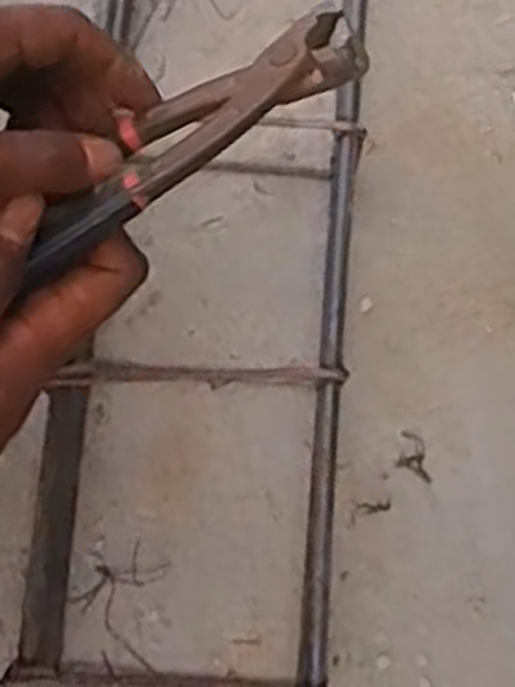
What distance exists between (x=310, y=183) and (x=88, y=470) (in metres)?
0.194

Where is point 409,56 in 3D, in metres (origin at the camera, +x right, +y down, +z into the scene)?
(0.087, -0.164, 0.599)

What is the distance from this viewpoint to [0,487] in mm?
580

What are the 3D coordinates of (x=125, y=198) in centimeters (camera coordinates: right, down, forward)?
(-4.7, -5.1, 38.0)

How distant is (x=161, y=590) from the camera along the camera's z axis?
1.852 ft

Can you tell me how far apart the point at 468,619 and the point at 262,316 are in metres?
0.189

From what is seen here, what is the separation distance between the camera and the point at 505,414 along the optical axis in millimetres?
572

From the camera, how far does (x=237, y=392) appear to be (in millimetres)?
575

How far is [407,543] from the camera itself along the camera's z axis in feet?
1.849

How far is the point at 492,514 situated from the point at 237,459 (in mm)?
136

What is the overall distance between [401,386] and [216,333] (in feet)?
0.339

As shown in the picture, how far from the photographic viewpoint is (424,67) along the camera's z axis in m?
0.597

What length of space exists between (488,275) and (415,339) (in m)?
0.054

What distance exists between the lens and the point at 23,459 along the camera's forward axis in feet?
1.913

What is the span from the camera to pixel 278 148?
1.946 feet

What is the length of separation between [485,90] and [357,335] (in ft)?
0.524

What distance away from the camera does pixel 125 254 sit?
1.321ft

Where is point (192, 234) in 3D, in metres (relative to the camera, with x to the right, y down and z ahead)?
(-0.036, -0.060, 0.591)
